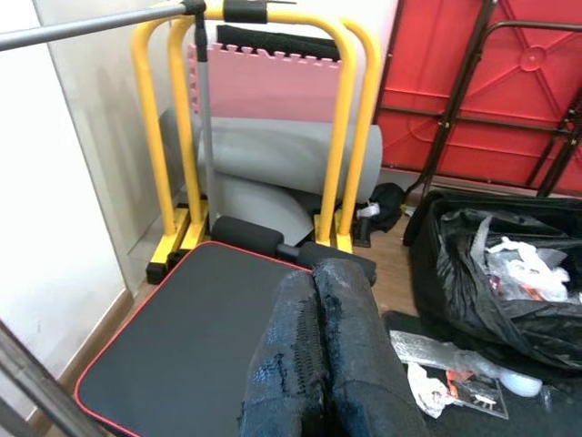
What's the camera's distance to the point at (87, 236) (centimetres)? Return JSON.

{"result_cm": 81.4}

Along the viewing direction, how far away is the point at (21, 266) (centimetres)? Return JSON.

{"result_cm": 64.8}

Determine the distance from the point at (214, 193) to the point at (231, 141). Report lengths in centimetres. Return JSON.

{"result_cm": 16.7}

